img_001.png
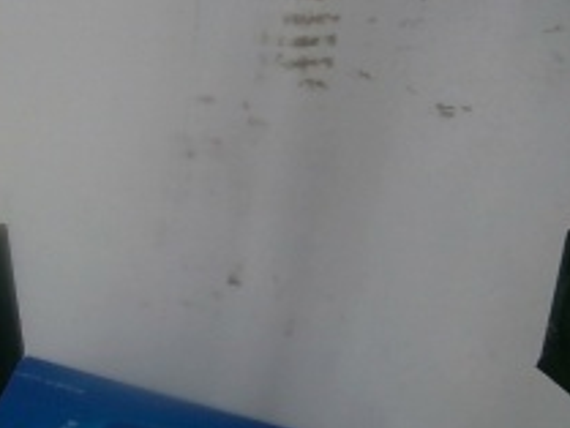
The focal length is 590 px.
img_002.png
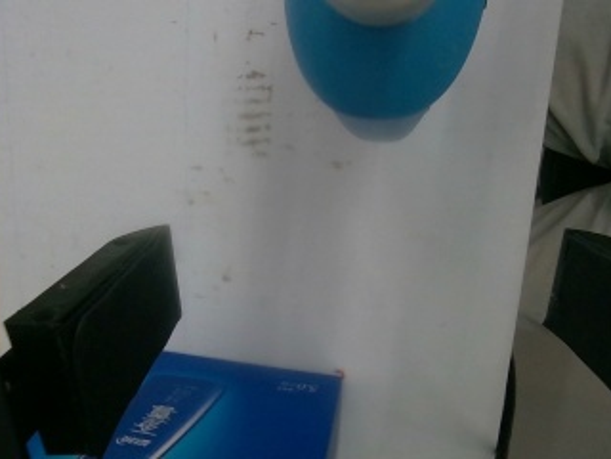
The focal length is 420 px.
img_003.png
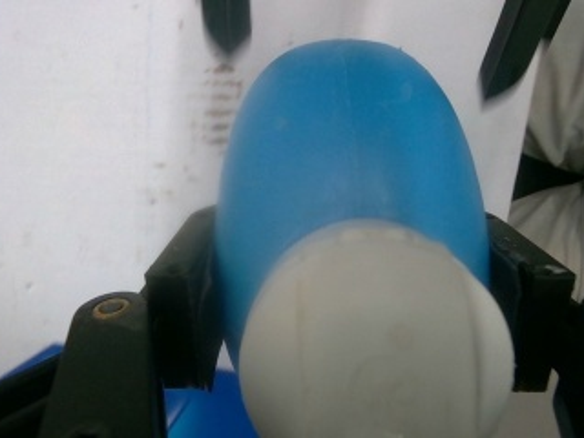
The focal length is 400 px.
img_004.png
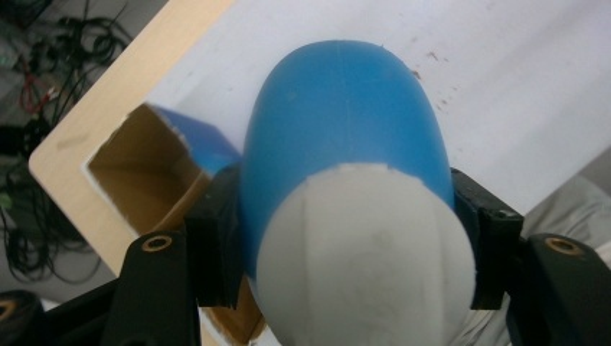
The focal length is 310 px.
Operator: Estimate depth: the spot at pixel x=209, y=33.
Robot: About 472 mm.
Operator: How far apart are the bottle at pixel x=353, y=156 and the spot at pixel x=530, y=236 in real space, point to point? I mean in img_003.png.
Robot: Just about 463 mm.
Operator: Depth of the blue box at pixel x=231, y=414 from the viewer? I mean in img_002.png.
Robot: Looks like 311 mm.
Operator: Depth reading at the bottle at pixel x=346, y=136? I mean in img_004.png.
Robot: Its depth is about 72 mm.
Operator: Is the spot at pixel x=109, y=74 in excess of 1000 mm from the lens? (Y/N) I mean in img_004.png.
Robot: N
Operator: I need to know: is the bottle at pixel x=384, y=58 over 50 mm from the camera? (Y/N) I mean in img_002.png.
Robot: Y
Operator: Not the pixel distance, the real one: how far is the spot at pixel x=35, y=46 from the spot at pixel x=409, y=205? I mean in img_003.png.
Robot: Close to 374 mm.
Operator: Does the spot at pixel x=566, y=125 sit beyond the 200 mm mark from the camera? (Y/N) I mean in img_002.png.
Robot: Y
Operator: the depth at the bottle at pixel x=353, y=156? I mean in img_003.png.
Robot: About 74 mm.
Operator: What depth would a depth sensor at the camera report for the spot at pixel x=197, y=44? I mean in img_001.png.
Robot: Approximately 325 mm.
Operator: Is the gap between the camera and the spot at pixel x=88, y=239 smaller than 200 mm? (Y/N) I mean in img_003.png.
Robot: N
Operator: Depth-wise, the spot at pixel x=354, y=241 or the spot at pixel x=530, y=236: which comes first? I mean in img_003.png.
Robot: The spot at pixel x=354, y=241 is closer.
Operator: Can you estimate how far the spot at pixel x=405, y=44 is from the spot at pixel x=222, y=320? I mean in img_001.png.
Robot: approx 179 mm
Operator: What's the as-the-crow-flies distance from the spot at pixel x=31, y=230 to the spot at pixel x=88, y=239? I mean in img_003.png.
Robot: The distance is about 54 mm.
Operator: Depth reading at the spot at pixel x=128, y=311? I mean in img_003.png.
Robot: The spot at pixel x=128, y=311 sits about 72 mm away.
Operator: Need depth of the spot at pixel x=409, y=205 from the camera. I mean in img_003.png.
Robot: 71 mm or so.
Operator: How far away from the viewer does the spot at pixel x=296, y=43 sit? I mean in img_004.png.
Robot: 452 mm, roughly.
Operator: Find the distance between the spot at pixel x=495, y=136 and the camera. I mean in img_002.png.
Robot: 328 mm from the camera.
